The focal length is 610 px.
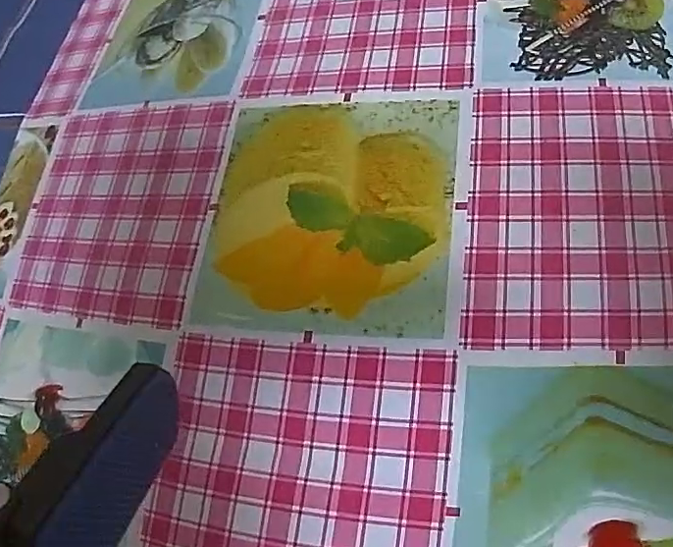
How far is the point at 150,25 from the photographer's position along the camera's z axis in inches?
13.98

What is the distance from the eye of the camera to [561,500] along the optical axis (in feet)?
0.628

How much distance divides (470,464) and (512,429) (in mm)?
20

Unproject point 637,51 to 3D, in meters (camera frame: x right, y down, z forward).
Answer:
(0.143, -0.104, 0.248)

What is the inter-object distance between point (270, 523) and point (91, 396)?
106 millimetres

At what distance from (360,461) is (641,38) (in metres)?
0.231

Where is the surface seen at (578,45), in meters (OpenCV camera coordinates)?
(0.115, -0.109, 0.258)

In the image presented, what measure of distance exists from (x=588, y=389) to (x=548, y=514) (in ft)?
0.157

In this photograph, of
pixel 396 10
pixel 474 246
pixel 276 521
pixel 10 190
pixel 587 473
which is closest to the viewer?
pixel 587 473

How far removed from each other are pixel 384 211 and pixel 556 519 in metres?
0.143

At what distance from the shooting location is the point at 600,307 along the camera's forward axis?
0.213 m

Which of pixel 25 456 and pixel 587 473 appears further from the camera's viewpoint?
pixel 25 456

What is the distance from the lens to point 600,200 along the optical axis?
0.748 ft

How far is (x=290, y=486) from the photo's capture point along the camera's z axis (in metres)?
0.222

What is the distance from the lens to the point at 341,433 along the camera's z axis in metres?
0.225

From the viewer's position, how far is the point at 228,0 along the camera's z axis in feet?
1.121

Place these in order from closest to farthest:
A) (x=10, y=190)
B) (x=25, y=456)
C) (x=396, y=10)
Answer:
(x=25, y=456)
(x=396, y=10)
(x=10, y=190)

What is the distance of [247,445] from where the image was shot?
0.234 metres

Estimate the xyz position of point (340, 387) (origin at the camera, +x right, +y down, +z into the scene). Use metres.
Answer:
(0.001, 0.044, 0.233)

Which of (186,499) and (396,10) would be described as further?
(396,10)

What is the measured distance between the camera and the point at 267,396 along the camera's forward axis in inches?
9.45

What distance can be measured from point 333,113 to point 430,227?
0.079 m

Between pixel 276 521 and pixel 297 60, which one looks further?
pixel 297 60
